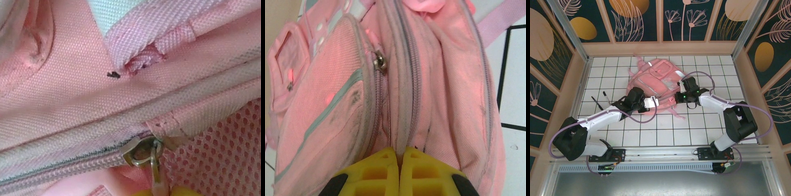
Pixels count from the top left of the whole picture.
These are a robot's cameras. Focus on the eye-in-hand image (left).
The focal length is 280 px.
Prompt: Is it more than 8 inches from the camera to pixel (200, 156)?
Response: No

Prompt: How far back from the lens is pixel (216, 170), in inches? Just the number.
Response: 4.0

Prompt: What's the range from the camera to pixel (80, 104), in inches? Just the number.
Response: 3.7

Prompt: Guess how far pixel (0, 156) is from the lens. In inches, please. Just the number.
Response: 3.9

